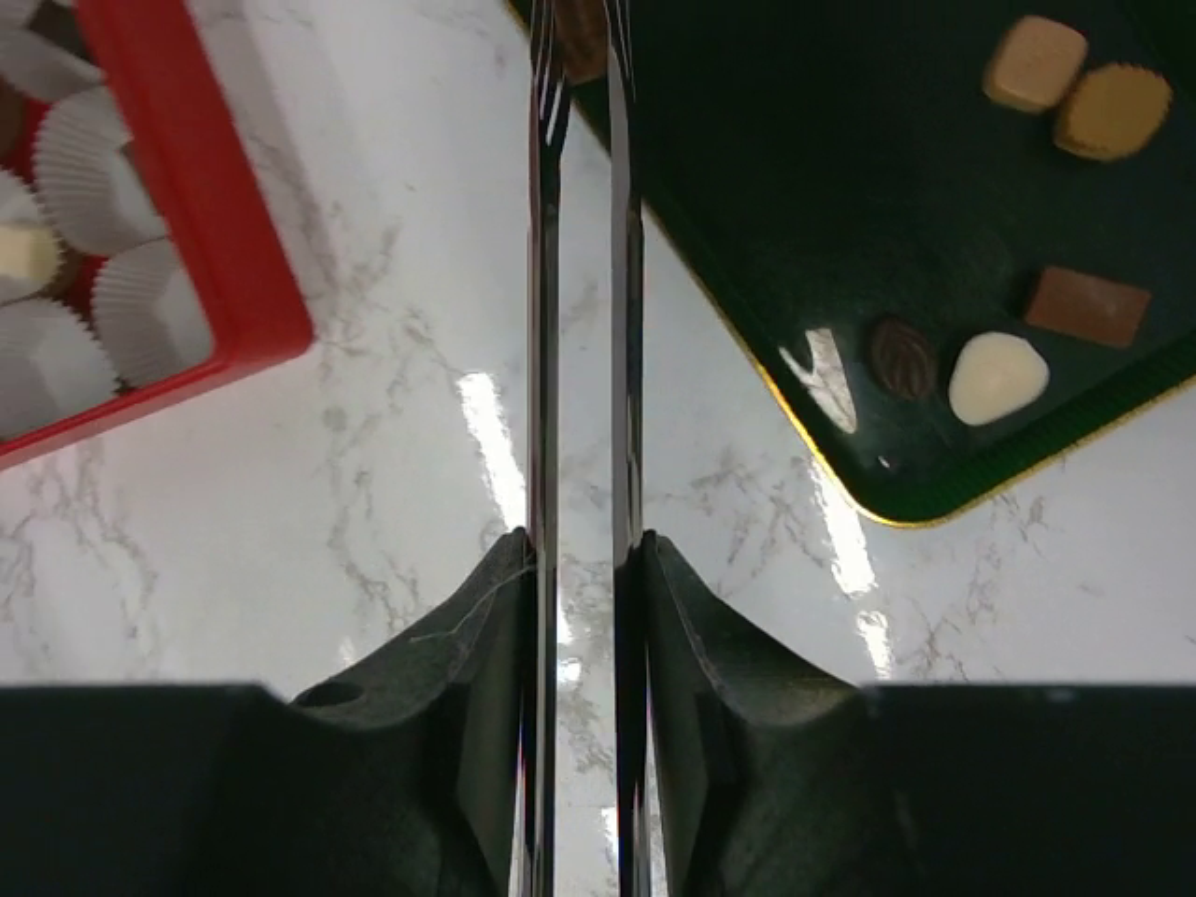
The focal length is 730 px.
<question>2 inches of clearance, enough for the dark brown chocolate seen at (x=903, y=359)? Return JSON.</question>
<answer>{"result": true}</answer>
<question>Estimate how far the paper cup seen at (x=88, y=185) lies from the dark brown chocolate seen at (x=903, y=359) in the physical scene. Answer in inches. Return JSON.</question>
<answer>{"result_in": 14.0}</answer>
